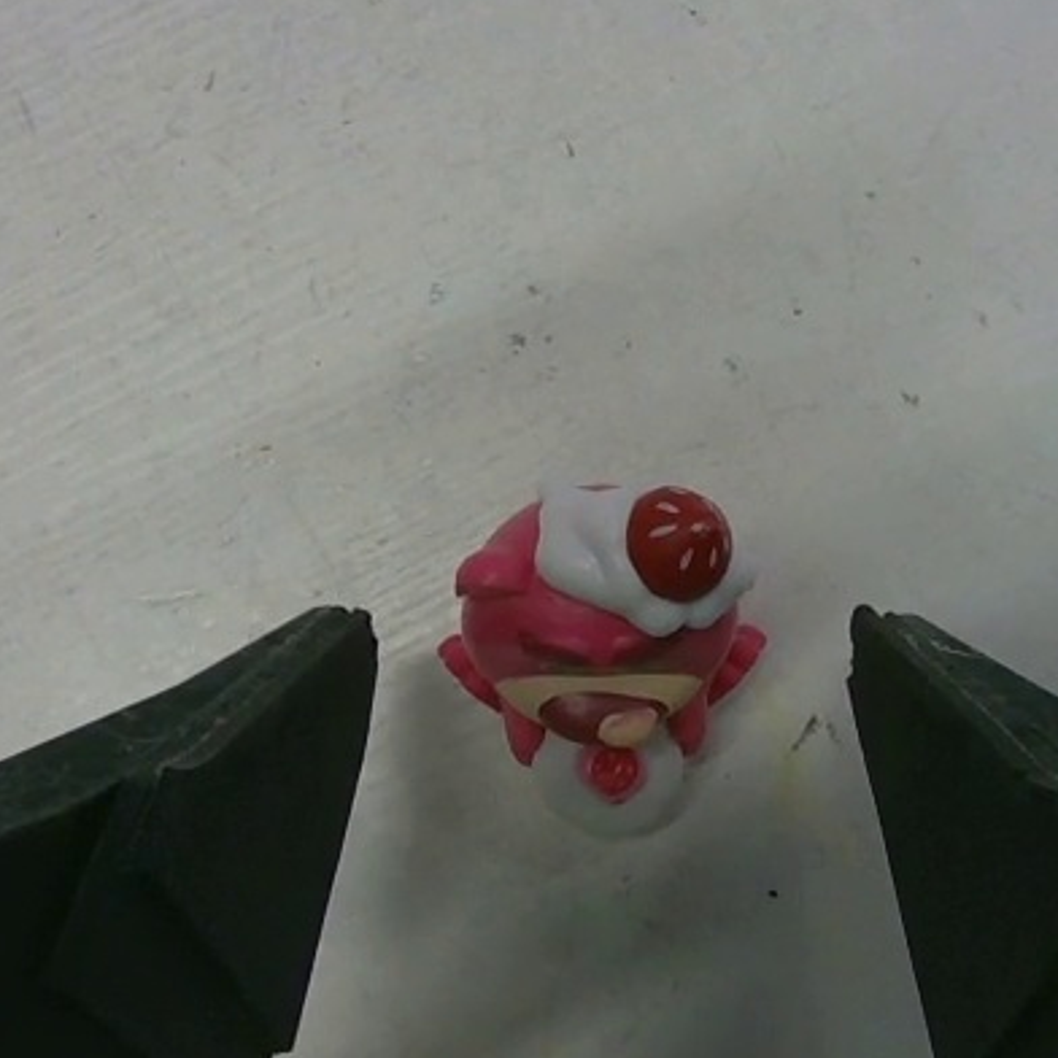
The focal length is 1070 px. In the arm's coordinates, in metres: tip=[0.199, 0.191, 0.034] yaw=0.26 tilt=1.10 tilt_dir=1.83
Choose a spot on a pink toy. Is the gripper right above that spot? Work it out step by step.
Pink toy: pixel (605, 641)
Spot straight below the gripper: (599, 588)
Error right in the picture ≈ 0.001 m
Error up in the picture ≈ -0.009 m
Picture right, in the arm's axes = (cos(yaw), sin(yaw)) = (cos(0.26), sin(0.26)) = (0.966, 0.257)
Picture up, in the arm's axes = (-sin(yaw), cos(yaw)) = (-0.257, 0.966)
Move = error right × picture right + error up × picture up = 0.001 × (0.966, 0.257) + (-0.009) × (-0.257, 0.966) = (0.003, -0.008) m
Goal = tip + move = (0.199, 0.191) + (0.003, -0.008) = (0.202, 0.183) m
Length of the move = √(0.003² + (-0.008)²) = 0.009 m
Lined up (within 0.02 m)? 0.009 < 0.02, so yes
